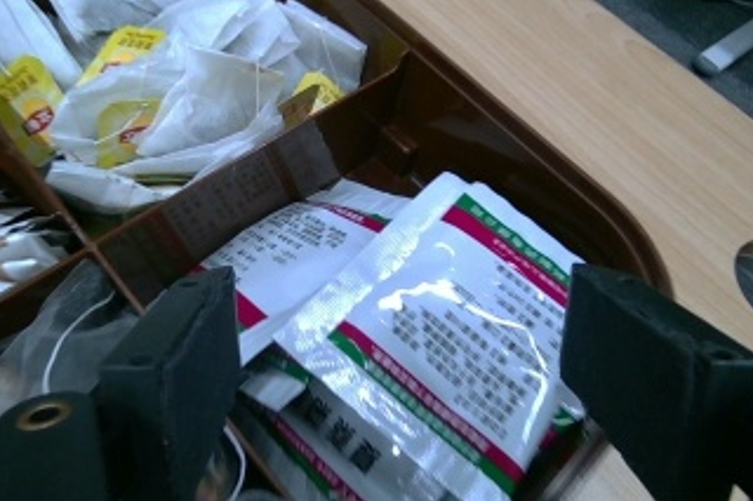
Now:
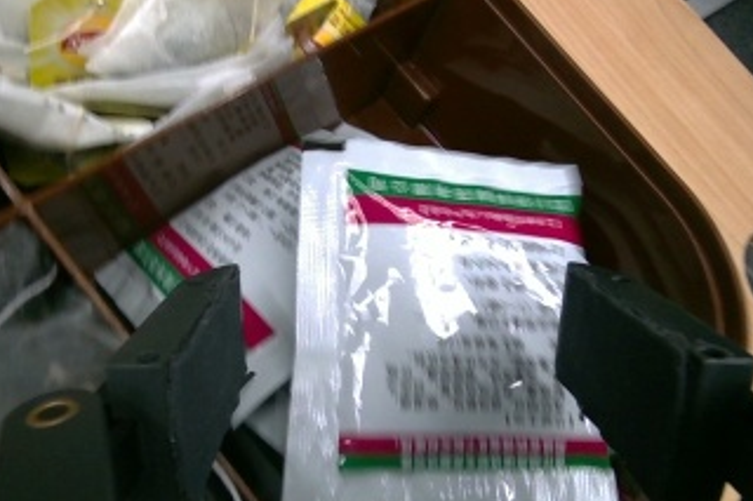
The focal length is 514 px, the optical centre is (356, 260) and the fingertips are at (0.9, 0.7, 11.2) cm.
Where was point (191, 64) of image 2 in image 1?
[211, 141]
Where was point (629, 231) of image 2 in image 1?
[589, 244]
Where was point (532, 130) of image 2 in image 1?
[501, 169]
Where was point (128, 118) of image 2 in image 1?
[165, 185]
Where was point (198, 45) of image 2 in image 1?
[217, 128]
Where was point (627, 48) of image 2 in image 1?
[601, 92]
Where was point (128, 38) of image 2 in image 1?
[164, 128]
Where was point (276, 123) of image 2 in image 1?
[283, 185]
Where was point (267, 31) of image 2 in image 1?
[262, 111]
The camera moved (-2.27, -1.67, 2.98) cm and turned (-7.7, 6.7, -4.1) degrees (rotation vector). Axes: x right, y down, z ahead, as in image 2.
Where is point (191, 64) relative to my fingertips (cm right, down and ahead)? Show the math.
Match in image 1: (211, 141)
Lens distortion: small
Corrected for the turn = (211, 141) rotated by (7.7, -6.7, 4.1) degrees = (148, 45)
Shift in x = 148 − 191 = -43 px
Pixels from centre = 148 − 356 = -208 px
Depth = (focal length × move right − pixels from centre × move ahead) / shift = (514 × (-2.27) − (-208) × 2.98) / (-43) = (-1166.78 − (-619.84)) / (-43) = -546.94 / (-43) = 12.7 cm
Right of the camera = (x − centre x) × depth / focal length = (191 − 356) × 12.7 / 514 = -4.1 cm
Down from the camera = (y − centre y) × depth / focal length = (64 − 260) × 12.7 / 514 = -4.8 cm
From the fingertips = (right, down, depth) − fingertips = (-4.1, -4.8, 12.7) − (0.9, 0.7, 11.2) = (-5.0, -5.5, 1.5) cm
Would closing now pinch that exact spot? no
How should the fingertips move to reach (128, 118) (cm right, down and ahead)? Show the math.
Match in image 1: (165, 185)
Lens distortion: small
Corrected for the turn = (165, 185) rotated by (7.7, -6.7, 4.1) degrees = (95, 89)
Shift in x = 95 − 128 = -33 px
Pixels from centre = 95 − 356 = -261 px
Depth = (focal length × move right − pixels from centre × move ahead) / shift = (514 × (-2.27) − (-261) × 2.98) / (-33) = (-1166.78 − (-777.78)) / (-33) = -389 / (-33) = 11.8 cm
Right of the camera = (x − centre x) × depth / focal length = (128 − 356) × 11.8 / 514 = -5.2 cm
Down from the camera = (y − centre y) × depth / focal length = (118 − 260) × 11.8 / 514 = -3.3 cm
From the fingertips = (right, down, depth) − fingertips = (-5.2, -3.3, 11.8) − (0.9, 0.7, 11.2) = (-6.1, -4.0, 0.6) cm
Would closing now pinch that exact spot? no
